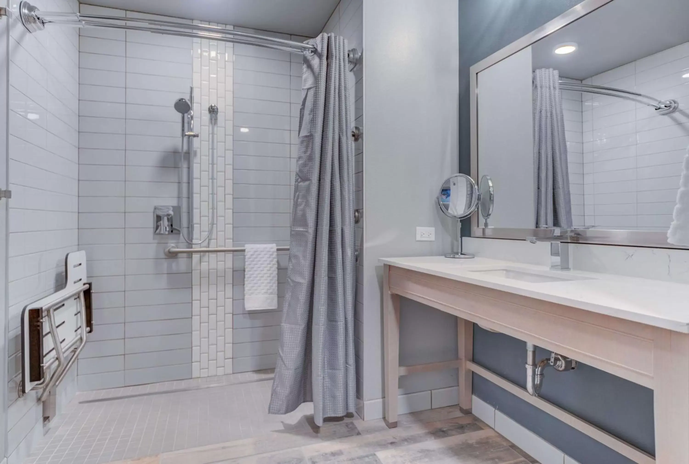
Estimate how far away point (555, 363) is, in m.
1.45
